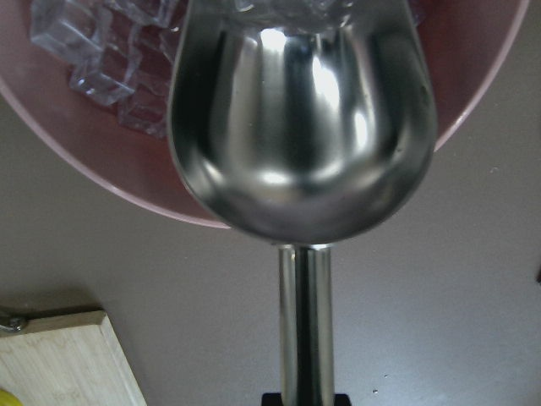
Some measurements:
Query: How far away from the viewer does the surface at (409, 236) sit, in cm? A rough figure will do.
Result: 30
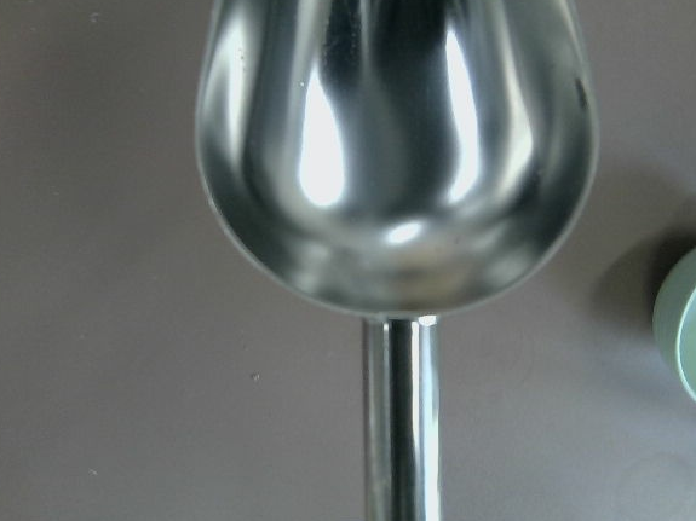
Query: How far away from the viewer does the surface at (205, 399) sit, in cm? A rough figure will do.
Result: 38
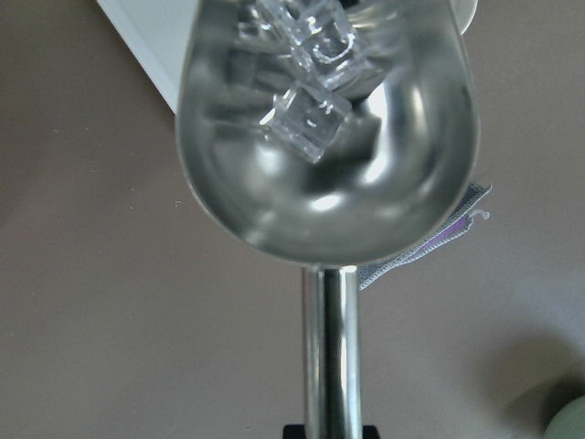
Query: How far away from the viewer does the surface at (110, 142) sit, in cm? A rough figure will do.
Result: 30
